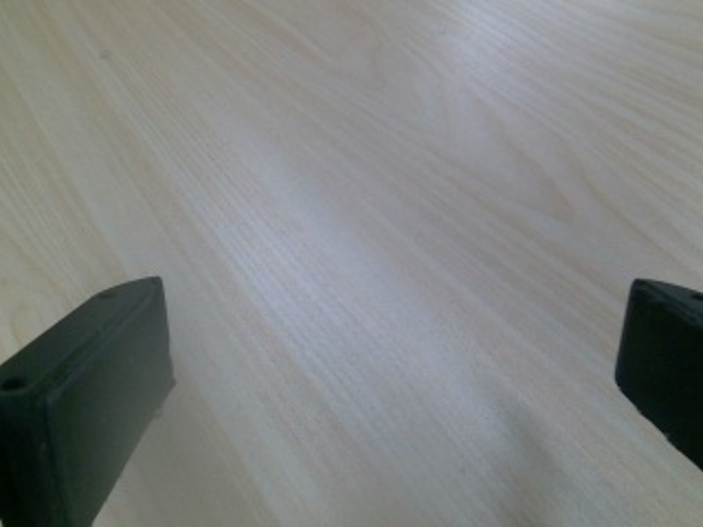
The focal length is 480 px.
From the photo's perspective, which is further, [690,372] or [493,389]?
[493,389]

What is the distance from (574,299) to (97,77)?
22.2 centimetres

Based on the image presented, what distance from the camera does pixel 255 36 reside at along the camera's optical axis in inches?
8.96

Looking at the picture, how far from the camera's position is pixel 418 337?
5.67 inches

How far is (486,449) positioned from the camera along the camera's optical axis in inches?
4.98

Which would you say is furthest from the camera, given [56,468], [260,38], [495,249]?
[260,38]

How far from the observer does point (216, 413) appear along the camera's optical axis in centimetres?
13.6

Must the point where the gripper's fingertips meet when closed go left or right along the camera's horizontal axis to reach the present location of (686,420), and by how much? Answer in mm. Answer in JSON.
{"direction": "right", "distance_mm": 48}

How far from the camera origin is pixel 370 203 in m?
0.17

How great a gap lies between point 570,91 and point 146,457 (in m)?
0.20

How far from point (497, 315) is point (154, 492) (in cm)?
10.9

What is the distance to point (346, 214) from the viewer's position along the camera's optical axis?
0.17 m

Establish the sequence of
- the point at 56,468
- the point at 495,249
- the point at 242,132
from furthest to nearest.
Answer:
the point at 242,132, the point at 495,249, the point at 56,468

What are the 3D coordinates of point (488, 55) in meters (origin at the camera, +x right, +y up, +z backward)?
(0.060, 0.091, -0.209)

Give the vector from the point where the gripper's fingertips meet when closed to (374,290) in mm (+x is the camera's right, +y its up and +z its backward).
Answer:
(-1, -2, -41)

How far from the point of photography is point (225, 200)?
0.18m

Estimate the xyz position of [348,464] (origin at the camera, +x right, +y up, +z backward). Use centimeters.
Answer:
(-0.1, -5.3, -12.7)

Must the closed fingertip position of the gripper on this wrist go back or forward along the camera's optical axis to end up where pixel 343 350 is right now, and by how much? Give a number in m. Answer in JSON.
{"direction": "forward", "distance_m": 0.031}

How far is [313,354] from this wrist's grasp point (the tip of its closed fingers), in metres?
0.04

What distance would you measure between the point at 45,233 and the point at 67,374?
5.34 inches

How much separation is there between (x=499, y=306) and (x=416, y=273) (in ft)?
0.09

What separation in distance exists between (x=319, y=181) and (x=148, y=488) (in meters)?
0.11

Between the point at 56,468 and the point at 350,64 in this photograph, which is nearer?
the point at 56,468

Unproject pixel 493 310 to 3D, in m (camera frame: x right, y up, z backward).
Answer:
(0.043, -0.014, -0.147)

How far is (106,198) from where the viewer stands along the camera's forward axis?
18.1 cm

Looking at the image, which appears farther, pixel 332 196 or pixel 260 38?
pixel 260 38

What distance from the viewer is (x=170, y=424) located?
135 mm
